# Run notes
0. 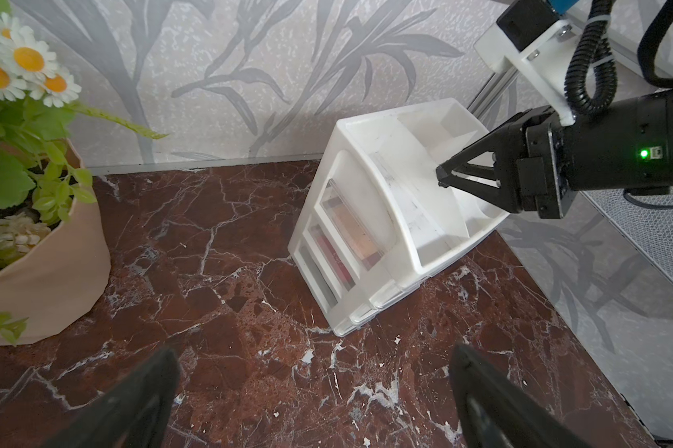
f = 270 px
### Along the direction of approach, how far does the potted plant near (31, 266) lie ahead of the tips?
~4.6 inches

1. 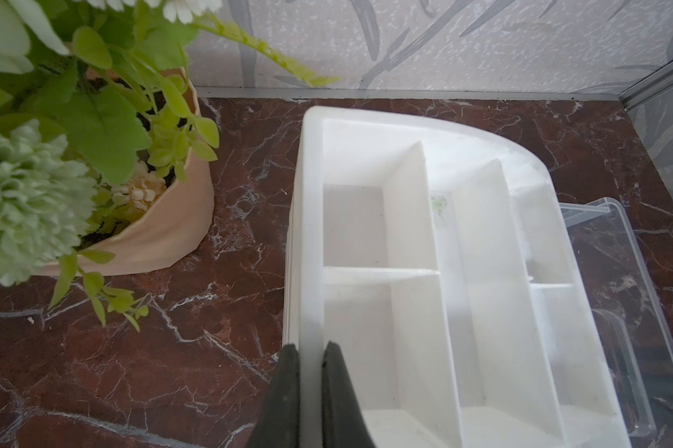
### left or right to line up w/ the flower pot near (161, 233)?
Left

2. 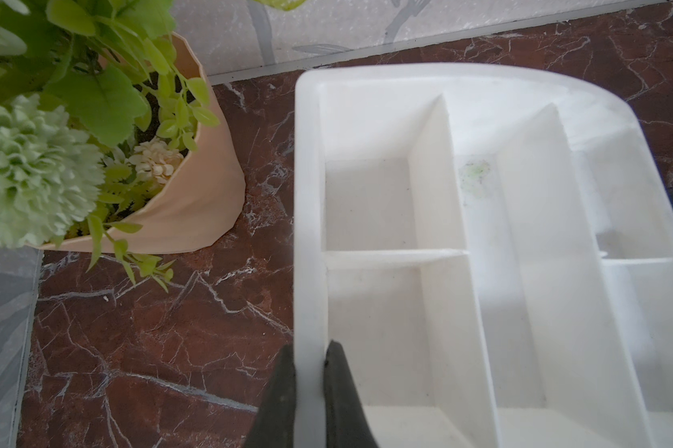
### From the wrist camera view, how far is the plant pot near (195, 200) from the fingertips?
~7.0 inches

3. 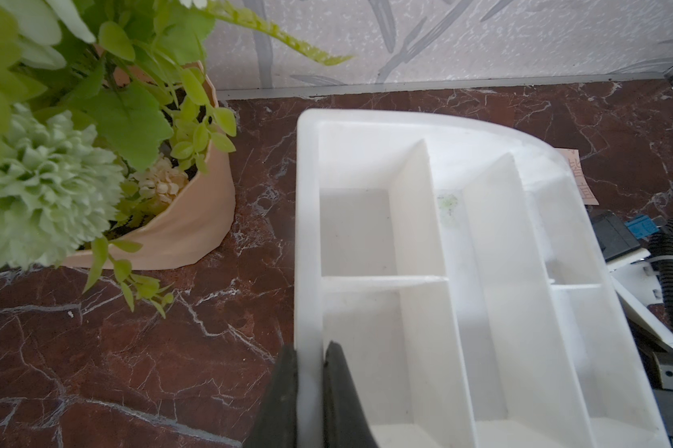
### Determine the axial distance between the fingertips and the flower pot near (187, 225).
~5.2 inches

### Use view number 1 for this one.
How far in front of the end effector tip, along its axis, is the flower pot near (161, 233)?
~4.8 inches

